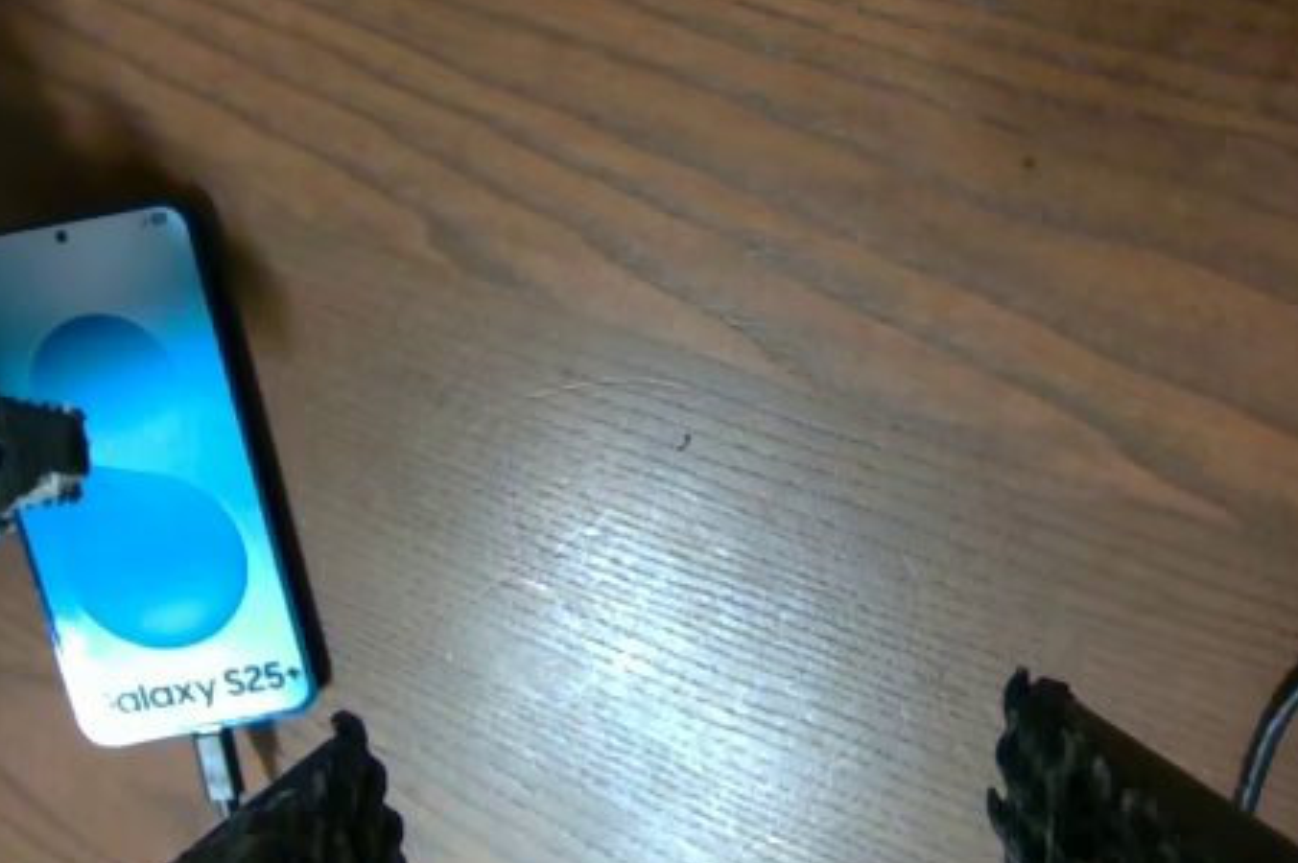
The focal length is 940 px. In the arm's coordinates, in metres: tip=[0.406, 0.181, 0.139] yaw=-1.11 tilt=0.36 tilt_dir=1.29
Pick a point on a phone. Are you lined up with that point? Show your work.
Phone: at (87, 312)
Going straight down, the gripper lands at: (827, 486)
Offset right in the picture: about -0.202 m
Offset up in the picture: about 0.040 m
Picture right, in the arm's axes = (cos(yaw), sin(yaw)) = (cos(-1.11), sin(-1.11)) = (0.445, -0.896)
Picture up, in the arm's axes = (-sin(yaw), cos(yaw)) = (0.896, 0.445)
Move = offset right * picture right + offset up * picture up = -0.202 * (0.445, -0.896) + 0.040 * (0.896, 0.445) = (-0.054, 0.199) m
Target = tip + move = (0.406, 0.181) + (-0.054, 0.199) = (0.352, 0.380) m
Length of the move = sqrt((-0.054)^2 + 0.199^2) = 0.206 m
Lined up (within 0.02 m)? 0.206 >= 0.02, so no
